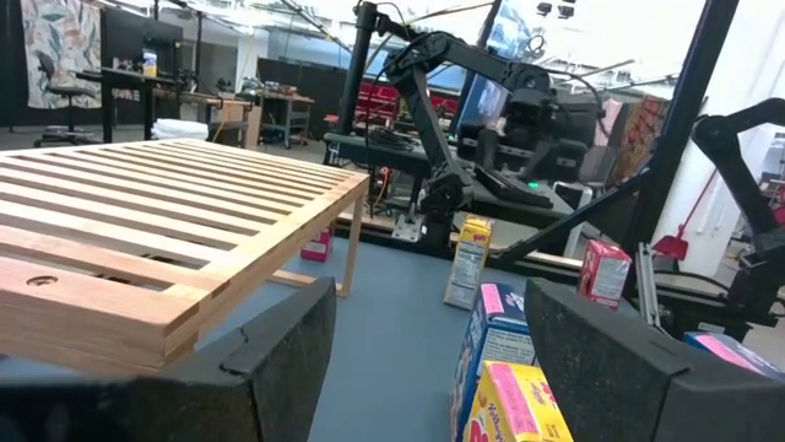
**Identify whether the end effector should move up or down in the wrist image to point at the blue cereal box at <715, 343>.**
down

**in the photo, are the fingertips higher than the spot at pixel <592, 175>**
no

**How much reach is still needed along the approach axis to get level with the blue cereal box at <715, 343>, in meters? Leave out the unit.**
0.165

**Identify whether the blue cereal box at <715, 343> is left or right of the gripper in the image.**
right

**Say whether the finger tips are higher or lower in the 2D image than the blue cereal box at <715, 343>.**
higher

